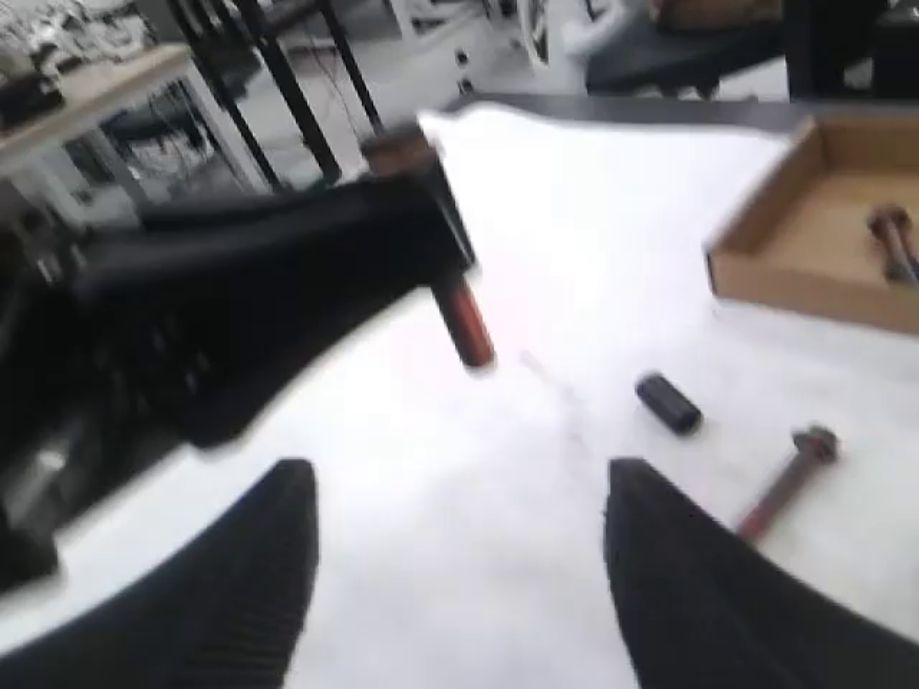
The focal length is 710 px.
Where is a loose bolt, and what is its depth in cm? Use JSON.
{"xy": [783, 481], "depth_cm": 30.3}
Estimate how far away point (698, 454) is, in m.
0.338
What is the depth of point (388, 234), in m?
0.150
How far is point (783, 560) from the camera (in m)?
0.287
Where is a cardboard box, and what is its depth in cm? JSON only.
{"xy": [783, 280], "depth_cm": 37.5}
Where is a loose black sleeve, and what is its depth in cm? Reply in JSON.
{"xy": [668, 404], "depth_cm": 34.9}
